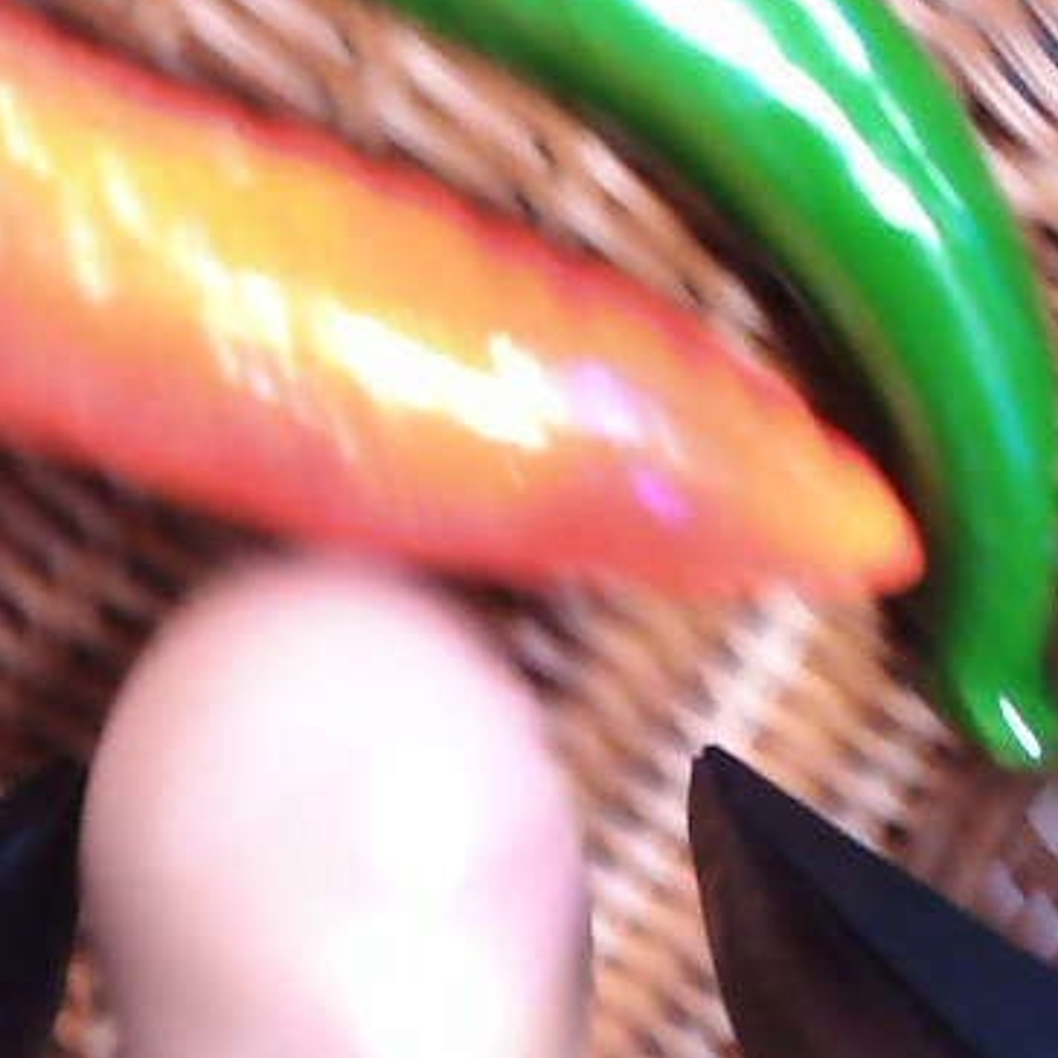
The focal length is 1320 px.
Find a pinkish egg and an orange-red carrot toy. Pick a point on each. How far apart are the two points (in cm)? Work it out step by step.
Pinkish egg: pixel (329, 864), depth ≈ 9.7 cm
Orange-red carrot toy: pixel (114, 297), depth ≈ 9.9 cm
Difference across the image ≈ 4.5 cm
Depth difference = 9.9 - 9.7 = 0.2 cm
Distance = sqrt(difference across the image^2 + depth difference^2) = sqrt(4.5^2 + 0.2^2) = 4.5 cm
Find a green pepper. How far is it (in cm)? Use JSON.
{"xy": [751, 97], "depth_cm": 10.7}
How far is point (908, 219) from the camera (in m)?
0.113
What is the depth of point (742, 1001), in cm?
11.0
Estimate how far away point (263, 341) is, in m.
0.102
